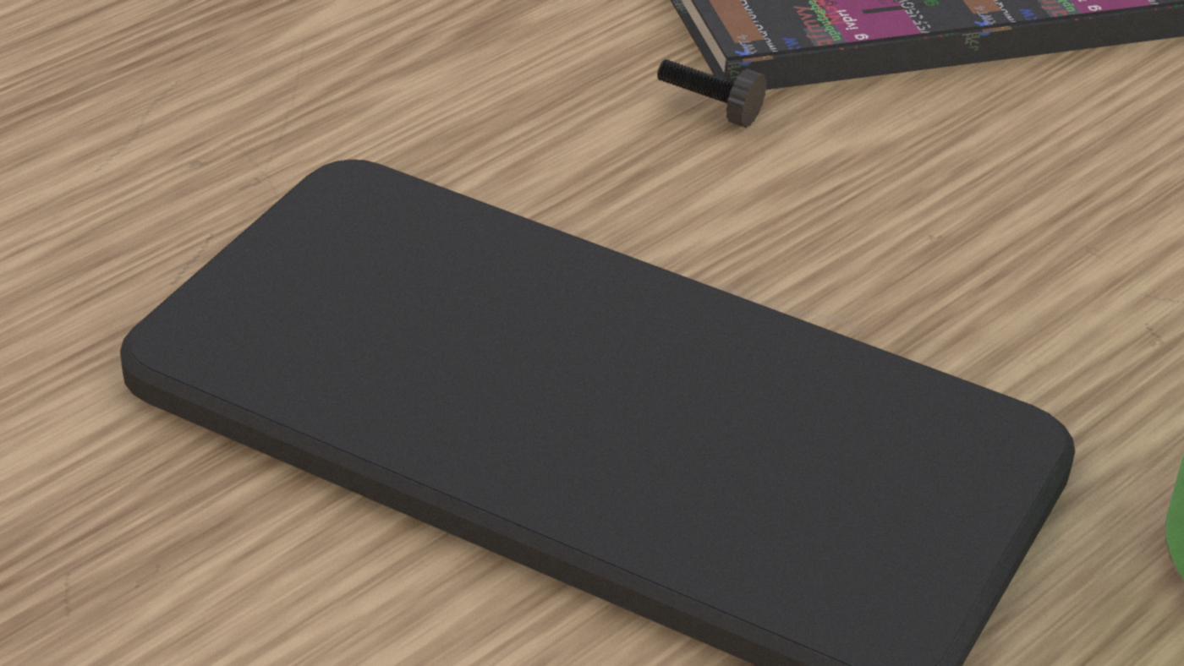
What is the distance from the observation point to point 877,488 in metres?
0.389

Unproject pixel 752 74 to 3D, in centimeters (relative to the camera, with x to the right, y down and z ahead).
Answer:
(3.4, -5.4, 48.0)

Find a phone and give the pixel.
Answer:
(610,423)

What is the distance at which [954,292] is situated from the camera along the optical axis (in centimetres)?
44.5

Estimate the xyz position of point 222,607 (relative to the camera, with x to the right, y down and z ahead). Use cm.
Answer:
(-6.0, 4.5, 37.3)

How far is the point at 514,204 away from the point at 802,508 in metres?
0.107

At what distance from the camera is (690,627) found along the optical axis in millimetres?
369

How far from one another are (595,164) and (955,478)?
118mm

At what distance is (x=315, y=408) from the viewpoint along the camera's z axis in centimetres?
39.9

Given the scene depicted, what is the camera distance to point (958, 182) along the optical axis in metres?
0.473

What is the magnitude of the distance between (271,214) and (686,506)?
0.110 metres

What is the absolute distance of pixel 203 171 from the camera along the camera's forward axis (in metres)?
0.465

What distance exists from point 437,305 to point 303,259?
0.029 m

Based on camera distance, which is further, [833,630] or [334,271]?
[334,271]

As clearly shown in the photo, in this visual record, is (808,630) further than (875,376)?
No

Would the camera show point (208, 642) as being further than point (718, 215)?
No

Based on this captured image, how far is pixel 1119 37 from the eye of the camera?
0.516 meters

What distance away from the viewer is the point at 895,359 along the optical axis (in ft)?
1.364
